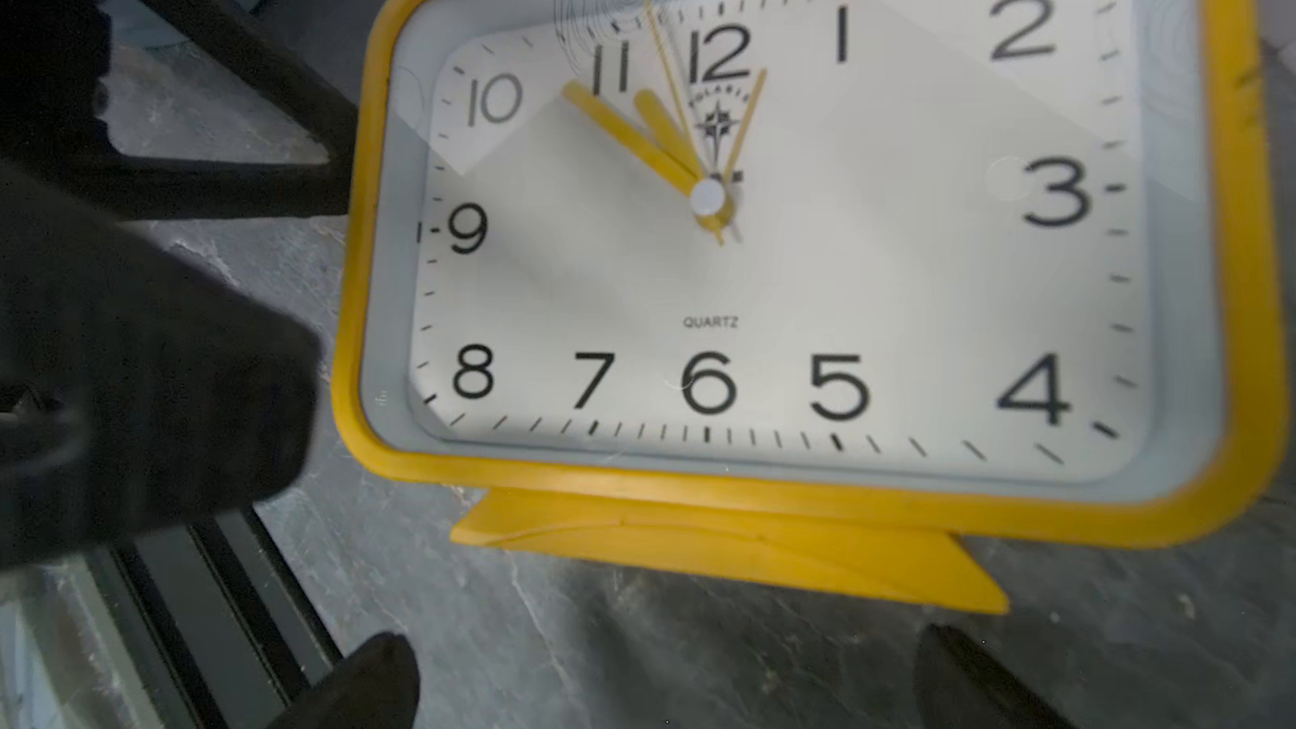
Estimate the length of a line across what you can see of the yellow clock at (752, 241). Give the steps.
Real size ≈ 15.0 cm
Edge pixels: (348, 241), (1271, 241)
Size in the image = 1271 - 348 = 923 px
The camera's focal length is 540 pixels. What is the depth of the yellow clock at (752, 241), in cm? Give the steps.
Distance from the camera = focal length · real size / size in the image = 540 · 15.0 / 923 = 8.8 cm
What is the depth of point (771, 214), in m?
0.100
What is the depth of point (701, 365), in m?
0.099
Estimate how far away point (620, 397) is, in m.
0.102
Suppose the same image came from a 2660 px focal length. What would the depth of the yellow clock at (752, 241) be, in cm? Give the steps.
Distance from the camera = focal length · real size / size in the image = 2660 · 15.0 / 923 = 43.2 cm
